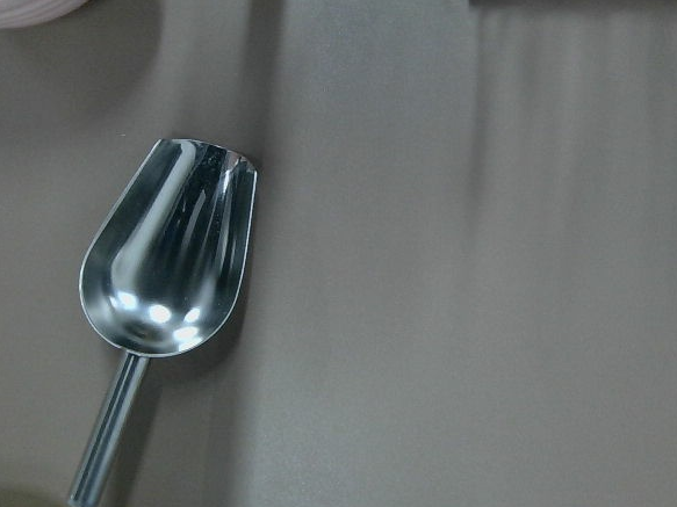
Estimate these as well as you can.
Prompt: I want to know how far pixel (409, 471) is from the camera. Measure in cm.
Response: Pixel (409, 471) sits about 36.0 centimeters away.

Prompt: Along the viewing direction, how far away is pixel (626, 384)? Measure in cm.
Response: That's 36.3 centimeters.

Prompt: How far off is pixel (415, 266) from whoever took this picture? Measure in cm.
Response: Depth: 36.6 centimeters.

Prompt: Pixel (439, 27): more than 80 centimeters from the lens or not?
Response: no

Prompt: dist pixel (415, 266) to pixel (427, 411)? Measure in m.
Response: Around 0.098 meters, point to point.

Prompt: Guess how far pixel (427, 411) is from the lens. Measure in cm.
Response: Approximately 36.2 centimeters.

